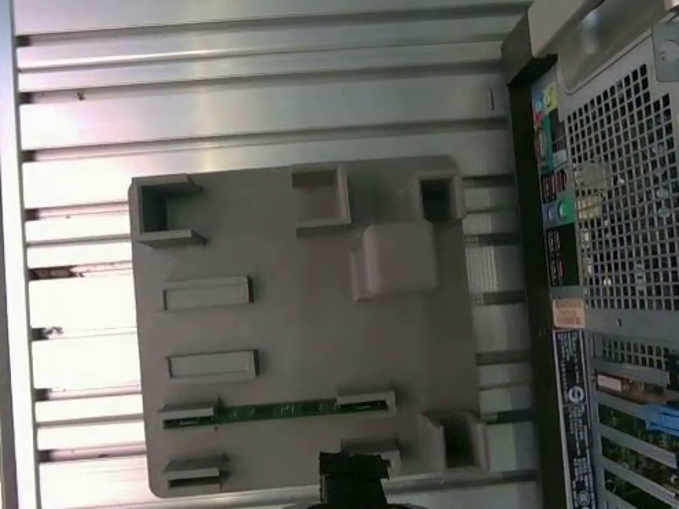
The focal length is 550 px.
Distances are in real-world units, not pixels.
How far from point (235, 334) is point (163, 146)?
0.442ft

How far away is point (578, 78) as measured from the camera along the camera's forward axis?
304 millimetres

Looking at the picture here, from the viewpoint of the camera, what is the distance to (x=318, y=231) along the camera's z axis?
338mm

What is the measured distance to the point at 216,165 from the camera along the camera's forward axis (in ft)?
1.185

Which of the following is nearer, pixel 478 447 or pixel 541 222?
pixel 478 447

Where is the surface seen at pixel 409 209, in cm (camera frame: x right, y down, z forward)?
(4.3, -2.8, 33.8)

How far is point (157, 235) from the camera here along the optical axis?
311 millimetres

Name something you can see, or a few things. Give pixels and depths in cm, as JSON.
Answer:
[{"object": "slotted aluminium counter", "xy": [262, 56], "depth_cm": 37.0}, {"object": "grey fixture plate", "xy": [291, 303], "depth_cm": 35.0}]

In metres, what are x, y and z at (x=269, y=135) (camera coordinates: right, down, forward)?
(-0.047, -0.080, 0.366)

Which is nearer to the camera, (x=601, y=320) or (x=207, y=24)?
(x=601, y=320)

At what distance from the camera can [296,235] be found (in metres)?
0.348

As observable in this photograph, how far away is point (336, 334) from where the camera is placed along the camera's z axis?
351 millimetres

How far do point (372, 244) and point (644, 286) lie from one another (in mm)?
136

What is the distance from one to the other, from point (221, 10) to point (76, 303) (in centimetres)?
22.1

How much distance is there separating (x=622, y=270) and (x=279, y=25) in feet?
0.865

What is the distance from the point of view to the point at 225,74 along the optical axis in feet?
1.206

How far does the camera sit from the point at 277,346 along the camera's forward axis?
0.347m

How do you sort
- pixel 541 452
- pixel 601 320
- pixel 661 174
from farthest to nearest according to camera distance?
pixel 541 452, pixel 601 320, pixel 661 174
